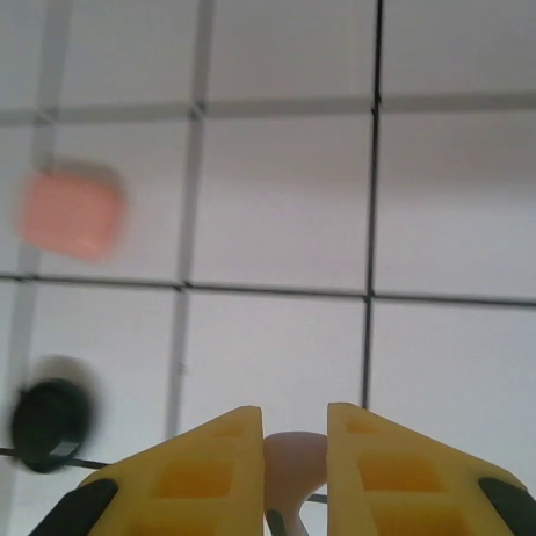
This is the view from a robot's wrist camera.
the small pale earbud distance to camera ... 9cm
grip width for the salmon case ... 6cm
